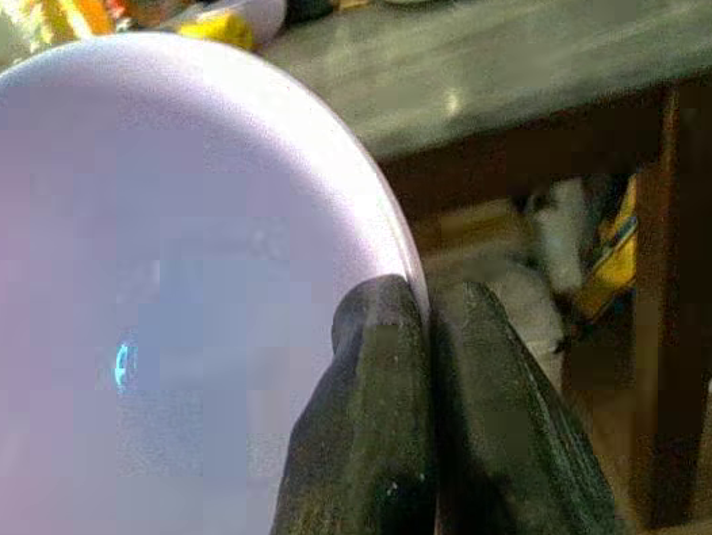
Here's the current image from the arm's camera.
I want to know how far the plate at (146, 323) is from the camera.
14.9 cm.
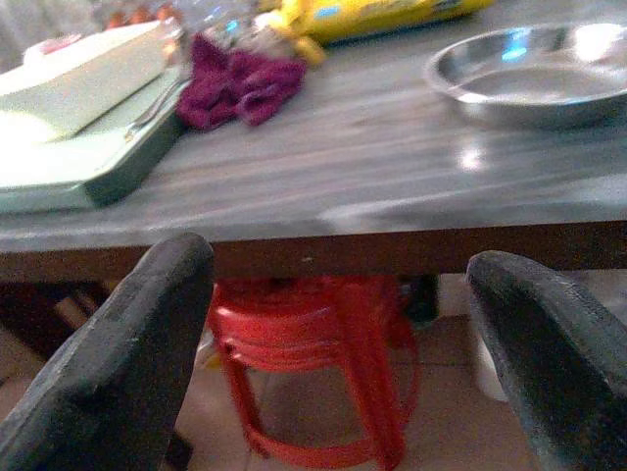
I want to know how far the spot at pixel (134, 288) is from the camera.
7.1 cm.
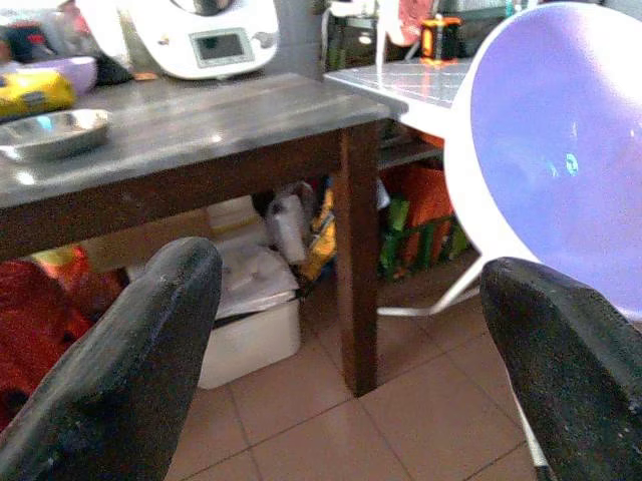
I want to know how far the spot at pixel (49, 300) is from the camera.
78.5 cm.
